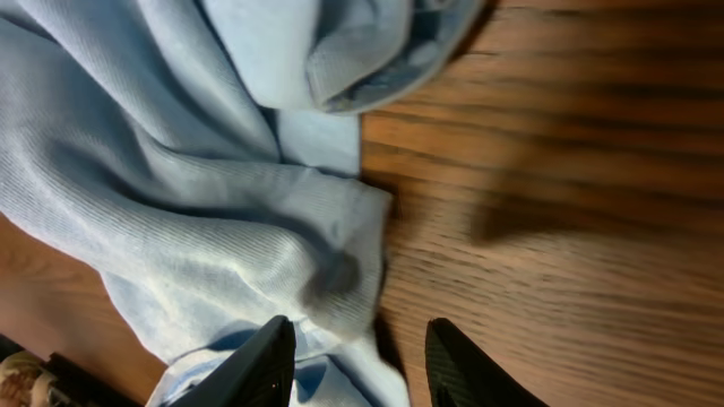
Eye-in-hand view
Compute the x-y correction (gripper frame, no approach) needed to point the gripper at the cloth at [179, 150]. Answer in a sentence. In the gripper's own frame, pointing the fingers straight at the cloth at [179, 150] calls for a shift of 5.3 cm left and 4.0 cm up.
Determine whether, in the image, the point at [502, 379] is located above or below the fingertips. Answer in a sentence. The point at [502, 379] appears below the fingertips in the image.
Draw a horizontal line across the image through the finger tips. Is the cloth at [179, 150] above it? Yes.
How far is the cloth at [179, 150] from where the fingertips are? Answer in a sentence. Measured from the fingertips, the cloth at [179, 150] is 7.4 cm away.
